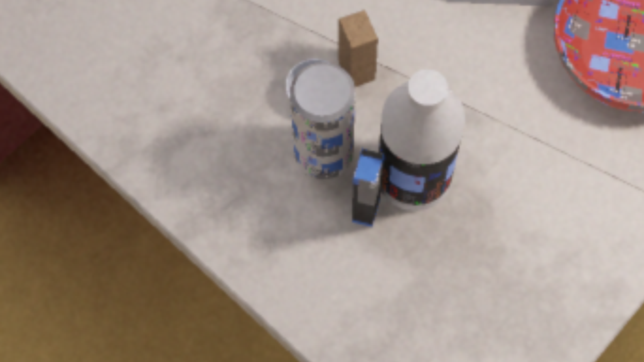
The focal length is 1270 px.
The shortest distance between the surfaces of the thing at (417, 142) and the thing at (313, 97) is 2 cm.
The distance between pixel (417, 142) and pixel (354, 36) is 14 cm.
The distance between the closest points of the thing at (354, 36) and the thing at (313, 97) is 4 cm.
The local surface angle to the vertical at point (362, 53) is 1 deg.
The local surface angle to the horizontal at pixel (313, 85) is 0 deg.
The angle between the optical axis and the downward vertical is 21 deg.
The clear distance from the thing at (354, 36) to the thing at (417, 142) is 6 cm.
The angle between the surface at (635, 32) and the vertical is 90 deg.
